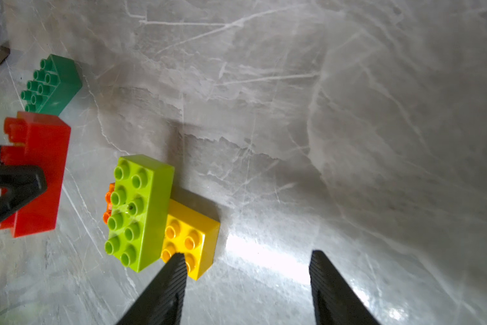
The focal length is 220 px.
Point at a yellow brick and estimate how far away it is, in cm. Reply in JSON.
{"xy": [191, 233], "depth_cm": 14.2}
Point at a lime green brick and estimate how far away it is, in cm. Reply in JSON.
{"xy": [144, 177], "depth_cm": 13.2}
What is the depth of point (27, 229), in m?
0.126
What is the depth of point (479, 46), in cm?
9.7
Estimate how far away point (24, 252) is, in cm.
28.2
